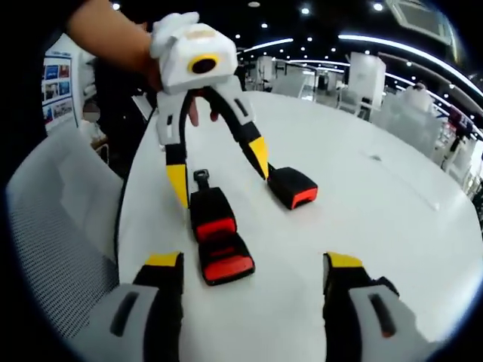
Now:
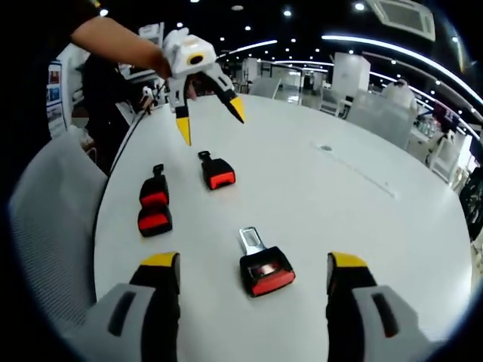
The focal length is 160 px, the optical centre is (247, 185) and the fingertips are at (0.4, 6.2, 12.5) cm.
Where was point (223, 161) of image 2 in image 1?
[294, 170]
